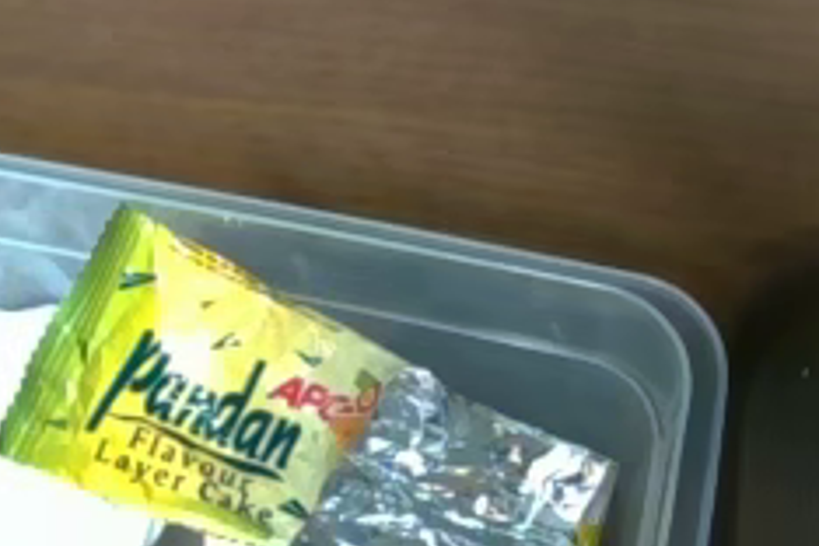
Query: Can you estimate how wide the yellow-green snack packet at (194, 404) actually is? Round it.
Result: It measures about 6 centimetres.
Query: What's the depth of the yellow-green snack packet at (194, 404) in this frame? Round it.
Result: It's roughly 24 centimetres from the lens.
